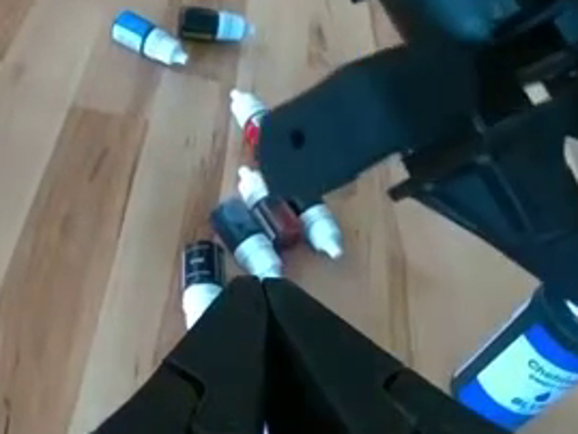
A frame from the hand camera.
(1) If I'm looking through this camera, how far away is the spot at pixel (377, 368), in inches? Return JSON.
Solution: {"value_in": 3.0}
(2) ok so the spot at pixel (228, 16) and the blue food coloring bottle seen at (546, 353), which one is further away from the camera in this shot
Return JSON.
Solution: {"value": "spot at pixel (228, 16)"}
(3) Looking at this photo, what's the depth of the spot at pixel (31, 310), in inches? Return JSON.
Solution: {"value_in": 11.3}
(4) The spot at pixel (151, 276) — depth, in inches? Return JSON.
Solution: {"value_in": 12.4}
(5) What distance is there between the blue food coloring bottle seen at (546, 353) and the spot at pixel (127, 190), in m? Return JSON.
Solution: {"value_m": 0.201}
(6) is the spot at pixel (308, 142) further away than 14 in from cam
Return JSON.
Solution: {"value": false}
